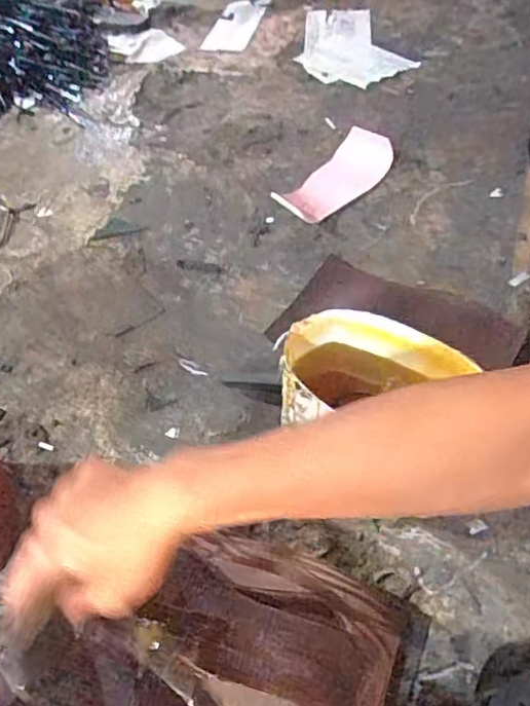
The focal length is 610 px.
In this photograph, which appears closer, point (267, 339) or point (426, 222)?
point (267, 339)

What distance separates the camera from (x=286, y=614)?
0.478 meters

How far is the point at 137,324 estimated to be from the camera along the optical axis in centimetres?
77.0

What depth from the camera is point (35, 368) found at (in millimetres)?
737

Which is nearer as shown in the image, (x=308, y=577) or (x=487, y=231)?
(x=308, y=577)

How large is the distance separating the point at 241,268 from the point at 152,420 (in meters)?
0.247

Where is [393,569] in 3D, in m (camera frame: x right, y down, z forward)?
(0.123, 0.208, 0.577)

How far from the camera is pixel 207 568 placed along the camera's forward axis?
0.503 meters

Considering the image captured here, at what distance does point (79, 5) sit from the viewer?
116.4 centimetres

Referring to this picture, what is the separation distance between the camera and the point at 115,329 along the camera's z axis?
2.511 feet

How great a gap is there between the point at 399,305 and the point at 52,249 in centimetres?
48.8

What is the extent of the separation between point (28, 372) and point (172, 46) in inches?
28.79

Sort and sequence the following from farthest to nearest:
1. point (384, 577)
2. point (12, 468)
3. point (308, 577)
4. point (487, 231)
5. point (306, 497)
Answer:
point (487, 231), point (12, 468), point (384, 577), point (308, 577), point (306, 497)

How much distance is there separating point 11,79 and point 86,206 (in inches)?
13.46

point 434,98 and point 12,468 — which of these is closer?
point 12,468

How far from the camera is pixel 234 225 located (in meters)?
0.873

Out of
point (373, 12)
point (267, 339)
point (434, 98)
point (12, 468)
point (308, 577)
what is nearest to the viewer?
point (308, 577)

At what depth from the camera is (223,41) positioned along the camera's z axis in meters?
1.143

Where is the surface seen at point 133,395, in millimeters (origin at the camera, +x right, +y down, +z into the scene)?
(-155, 50, 709)

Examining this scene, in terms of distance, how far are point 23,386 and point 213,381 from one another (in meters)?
0.230

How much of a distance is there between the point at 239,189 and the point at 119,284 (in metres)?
0.239

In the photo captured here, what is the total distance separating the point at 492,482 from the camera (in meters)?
0.332

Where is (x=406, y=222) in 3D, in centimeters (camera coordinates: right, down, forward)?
(19.5, -17.9, 85.8)
